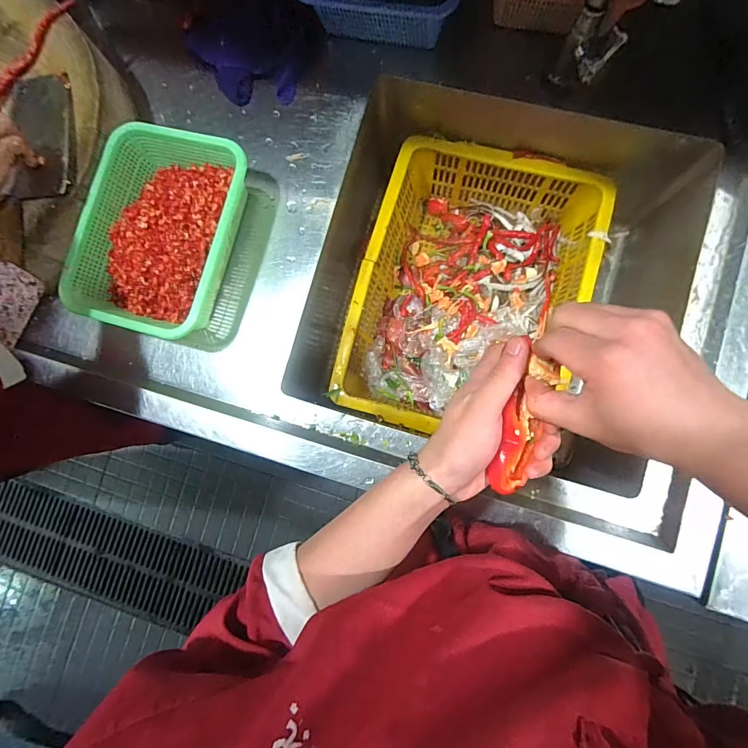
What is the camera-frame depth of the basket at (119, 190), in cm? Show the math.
Opposite edges: (188, 131), (126, 329)
True span across the view ≈ 28.6 cm
Span in pixels = √((188 - 126)² + (329 - 131)²) = 207 px
Focal length ≈ 390 px
Depth = focal length × true span / span in pixels = 390 × 28.6 / 207 = 53.9 cm
